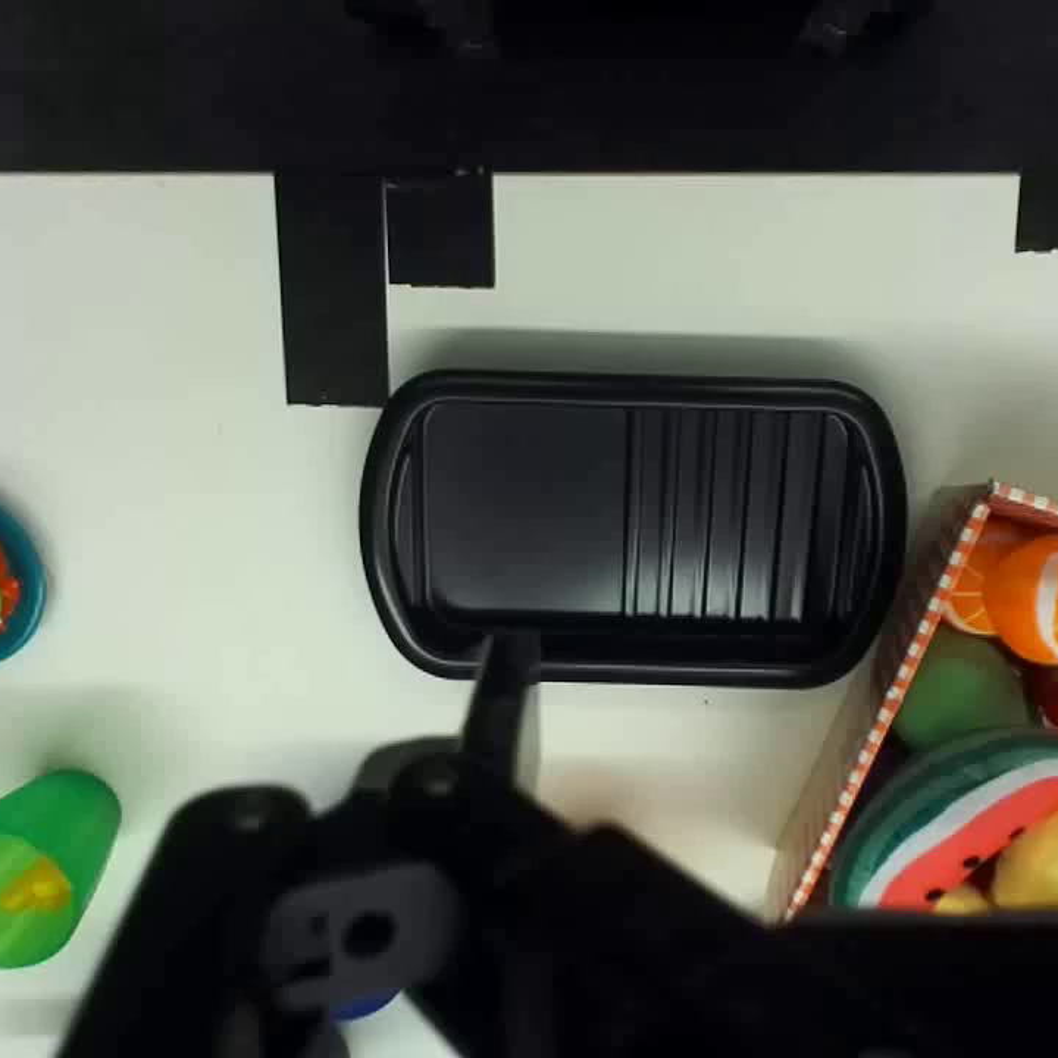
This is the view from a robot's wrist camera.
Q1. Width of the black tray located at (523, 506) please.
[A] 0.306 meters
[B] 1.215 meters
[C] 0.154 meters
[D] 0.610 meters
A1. [C]

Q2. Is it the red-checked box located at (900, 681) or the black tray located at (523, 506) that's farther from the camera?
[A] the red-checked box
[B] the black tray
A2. [B]

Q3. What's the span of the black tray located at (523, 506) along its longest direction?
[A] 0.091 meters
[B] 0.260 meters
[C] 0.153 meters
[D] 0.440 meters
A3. [B]

